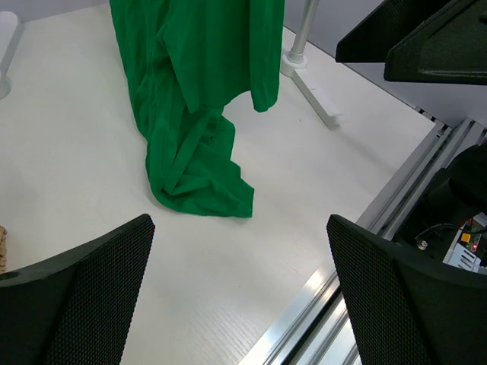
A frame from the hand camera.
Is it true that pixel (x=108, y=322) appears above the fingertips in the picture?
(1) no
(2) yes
1
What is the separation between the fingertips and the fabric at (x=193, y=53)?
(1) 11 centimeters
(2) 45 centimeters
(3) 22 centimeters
3
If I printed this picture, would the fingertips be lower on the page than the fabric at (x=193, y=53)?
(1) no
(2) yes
2
